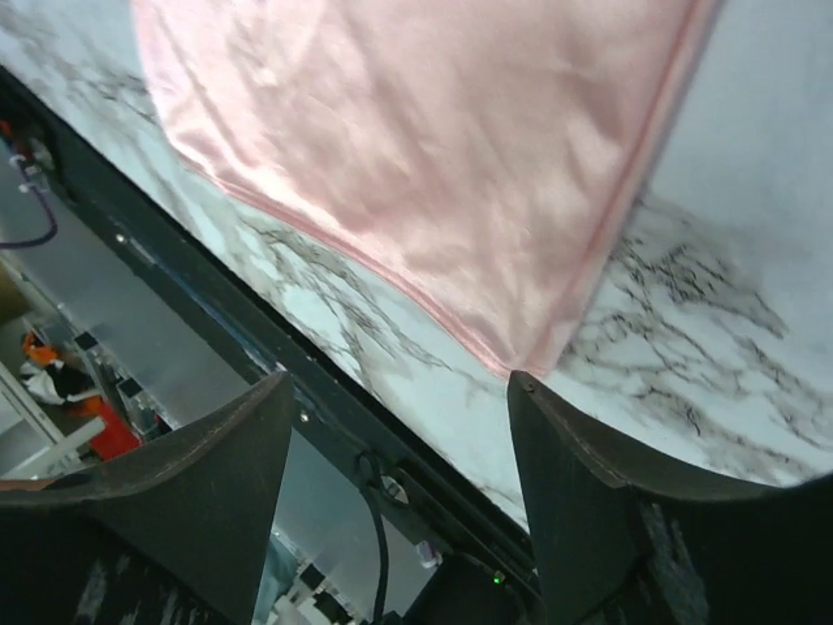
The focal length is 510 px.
Question: how far left-right is the pink cloth near (464, 143) relative to the hand
A rough figure will do. Tell me briefly.
Answer: Best guess: 0.02m to the right.

Question: find the forward offset of the pink cloth near (464, 143) from the fingertips along the gripper's pointing direction
A rough figure will do. Tell me briefly.
Answer: About 0.08m, forward only.

